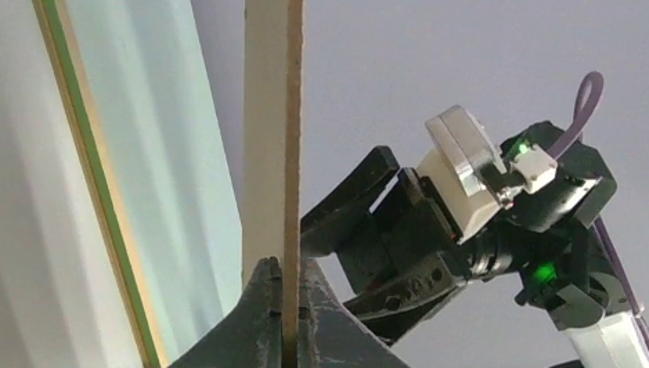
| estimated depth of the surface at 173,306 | 56 cm |
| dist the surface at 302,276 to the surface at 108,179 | 35 cm |
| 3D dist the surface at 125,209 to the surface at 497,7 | 56 cm |
